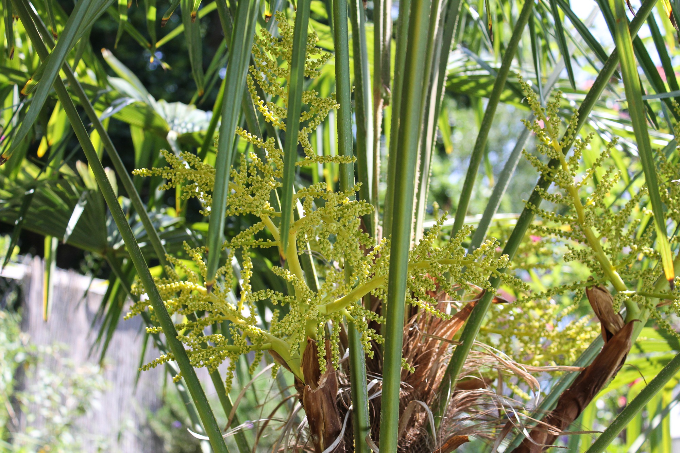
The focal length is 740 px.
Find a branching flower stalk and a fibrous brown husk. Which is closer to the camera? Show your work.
Branching flower stalk: at (312, 230), depth ≈ 75.2 cm
Fibrous brown husk: at (587, 375), depth ≈ 90.1 cm
Comparison: 75.2 < 90.1
Answer: branching flower stalk
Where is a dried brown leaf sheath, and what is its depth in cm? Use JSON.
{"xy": [319, 399], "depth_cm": 81.2}
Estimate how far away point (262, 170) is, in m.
0.778
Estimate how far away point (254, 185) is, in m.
0.761
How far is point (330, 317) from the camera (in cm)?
76.6
